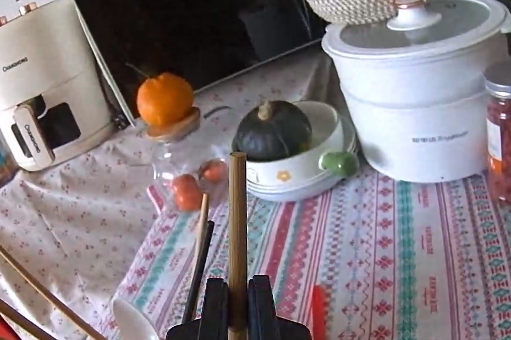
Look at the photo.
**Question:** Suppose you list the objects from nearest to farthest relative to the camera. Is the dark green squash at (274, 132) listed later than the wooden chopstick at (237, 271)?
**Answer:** yes

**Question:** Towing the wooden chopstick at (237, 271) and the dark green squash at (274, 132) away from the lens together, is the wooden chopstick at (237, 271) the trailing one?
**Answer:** yes

